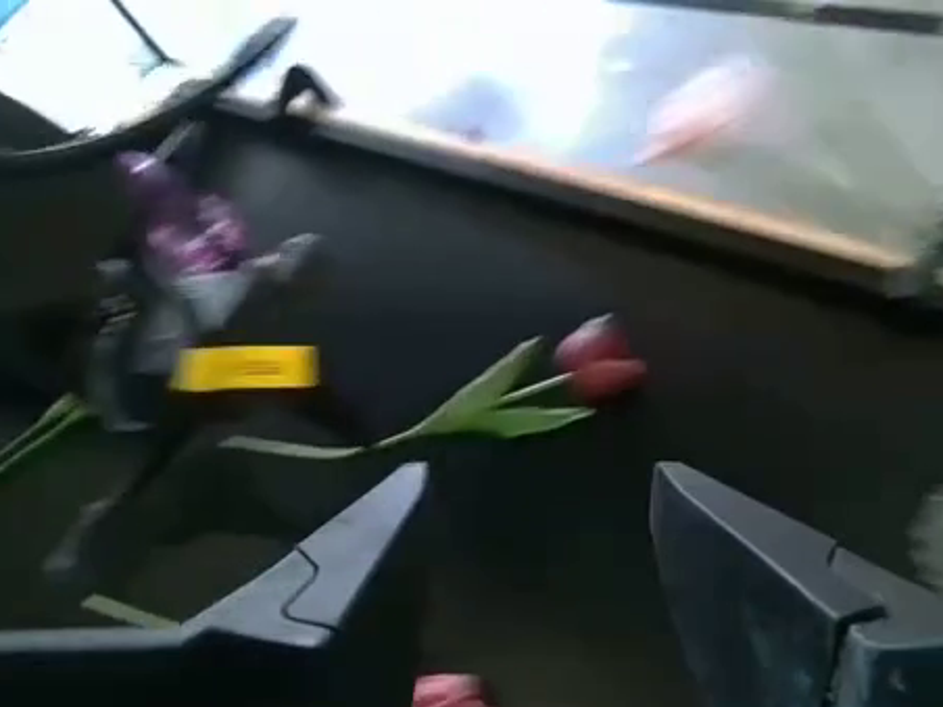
**Estimate how far from the lens the leaf @ column 524, row 420 is. Round it.**
About 46 cm.

